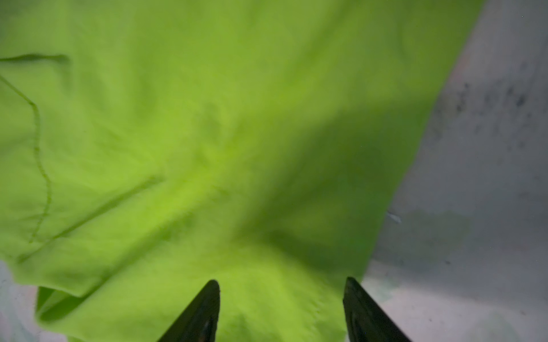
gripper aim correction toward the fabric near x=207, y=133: Left: 3.8cm and up: 5.9cm.
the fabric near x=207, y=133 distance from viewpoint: 10.9cm.
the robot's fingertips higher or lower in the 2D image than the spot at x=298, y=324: Higher.
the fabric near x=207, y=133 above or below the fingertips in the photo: Above.
